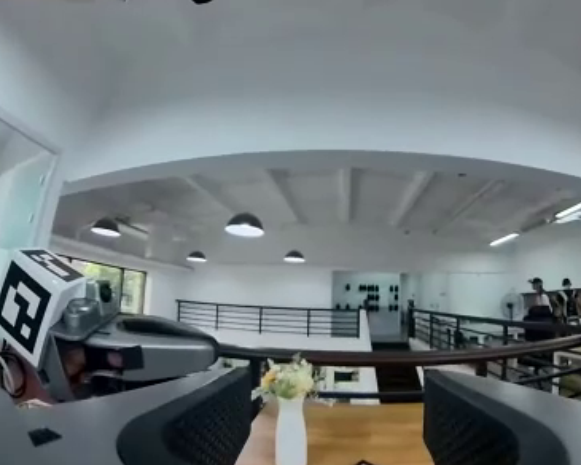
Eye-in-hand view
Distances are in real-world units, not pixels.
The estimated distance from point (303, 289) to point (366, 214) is two hundred eighty-two centimetres.
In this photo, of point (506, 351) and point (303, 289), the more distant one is point (303, 289).
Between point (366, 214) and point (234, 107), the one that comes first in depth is point (234, 107).
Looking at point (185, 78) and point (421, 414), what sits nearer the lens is point (421, 414).
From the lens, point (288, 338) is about six hundred fifty-five centimetres away.
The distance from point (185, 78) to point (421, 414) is two hundred eighty-one centimetres.
